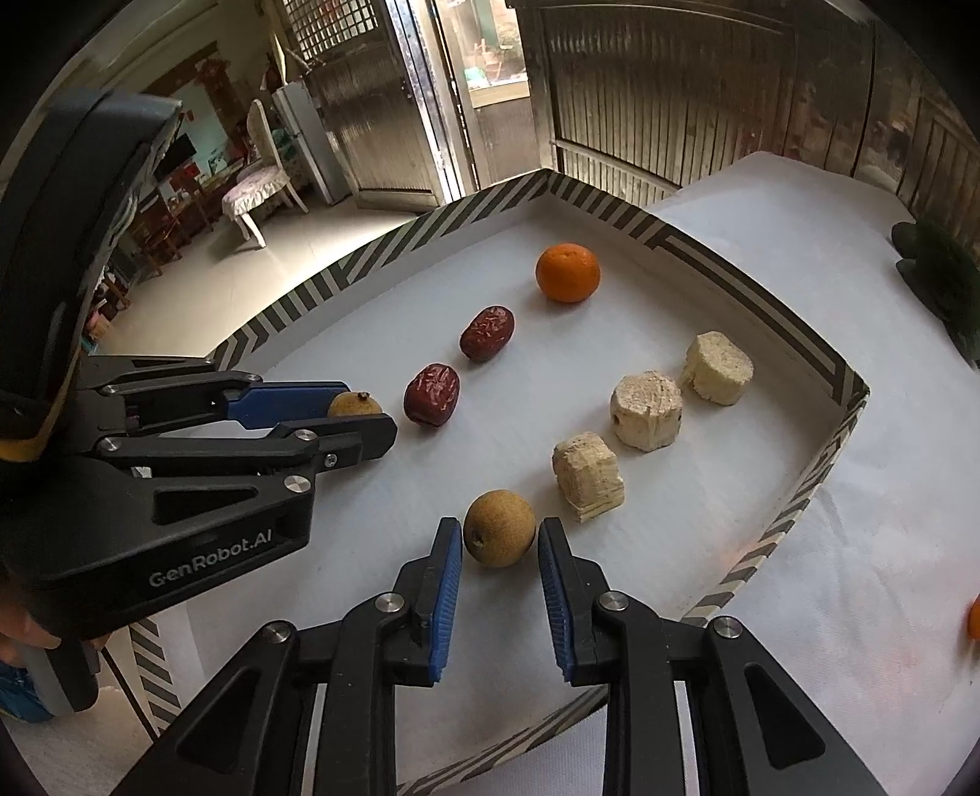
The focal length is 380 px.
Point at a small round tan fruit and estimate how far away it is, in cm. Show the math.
Pixel: (498, 526)
Edges: (499, 490), (499, 567)
Span in pixels = 567 − 490 = 77 px
Actual span ≈ 2.5 cm
Distance from the camera = focal length × actual span / span in pixels = 380 × 2.5 / 77 = 12.3 cm
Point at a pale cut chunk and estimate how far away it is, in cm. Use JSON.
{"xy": [644, 405], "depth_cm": 12.7}
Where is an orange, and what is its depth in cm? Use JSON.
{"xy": [566, 272], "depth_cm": 16.4}
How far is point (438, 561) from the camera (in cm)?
9.4
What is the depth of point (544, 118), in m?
0.75
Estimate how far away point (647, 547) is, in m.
0.12
